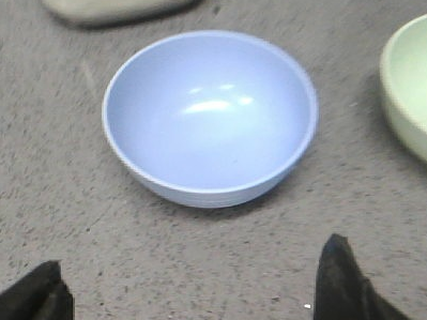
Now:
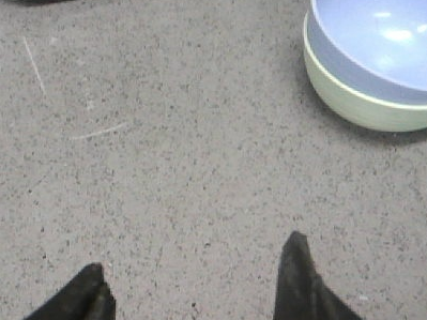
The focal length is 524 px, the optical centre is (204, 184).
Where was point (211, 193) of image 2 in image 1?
[279, 240]
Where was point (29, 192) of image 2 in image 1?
[86, 231]
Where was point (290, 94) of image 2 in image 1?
[365, 132]
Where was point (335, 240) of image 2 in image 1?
[419, 303]
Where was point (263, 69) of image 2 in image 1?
[336, 102]
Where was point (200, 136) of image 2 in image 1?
hidden
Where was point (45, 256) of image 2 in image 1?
[101, 304]
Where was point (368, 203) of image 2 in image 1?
out of view
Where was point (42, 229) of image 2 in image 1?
[99, 273]
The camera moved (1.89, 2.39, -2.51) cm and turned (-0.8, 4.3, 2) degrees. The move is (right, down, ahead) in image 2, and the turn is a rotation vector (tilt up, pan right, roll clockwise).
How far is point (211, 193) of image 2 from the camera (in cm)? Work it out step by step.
Same point in image 1: (279, 240)
Lens distortion: small
Corrected for the turn = (279, 240) rotated by (0.8, -4.3, -2) degrees = (241, 230)
Disparity in y = 230 - 193 = 37 px
Pixels from centre = 230 - 184 = 46 px
Depth = (focal length · move down - pixels from centre · move ahead) / disparity = (524 · 2.39 - 46 · (-2.51)) / 37 = (1252.36 - (-115.46)) / 37 = 1367.82 / 37 = 37.0 cm
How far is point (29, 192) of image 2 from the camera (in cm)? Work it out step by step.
Same point in image 1: (86, 231)
Lens distortion: small
Corrected for the turn = (86, 231) rotated by (0.8, -4.3, -2) degrees = (46, 229)
Disparity in y = 229 - 192 = 37 px
Pixels from centre = 229 - 184 = 45 px
Depth = (focal length · move down - pixels from centre · move ahead) / disparity = (524 · 2.39 - 45 · (-2.51)) / 37 = (1252.36 - (-112.95)) / 37 = 1365.31 / 37 = 36.9 cm
